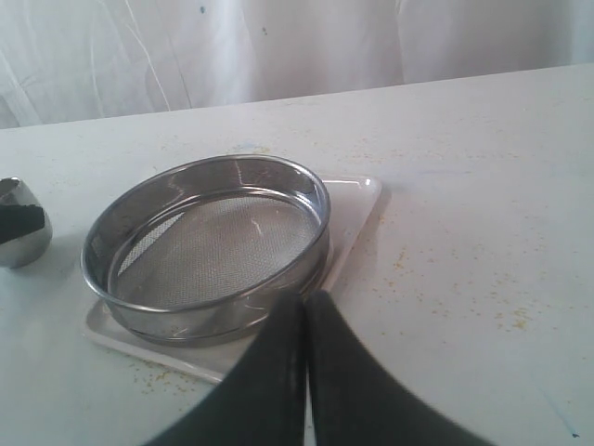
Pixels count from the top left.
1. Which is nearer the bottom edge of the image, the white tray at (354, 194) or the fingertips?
The fingertips
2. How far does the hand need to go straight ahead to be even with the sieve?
~28.0 cm
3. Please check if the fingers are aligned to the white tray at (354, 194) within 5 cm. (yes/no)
No
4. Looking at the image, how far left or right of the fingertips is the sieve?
9.6 cm to the left
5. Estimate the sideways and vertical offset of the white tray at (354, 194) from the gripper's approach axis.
6.2 cm to the right; 8.0 cm down
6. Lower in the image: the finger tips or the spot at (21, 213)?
The finger tips
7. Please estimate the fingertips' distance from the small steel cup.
~40.3 cm
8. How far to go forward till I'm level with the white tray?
~33.7 cm
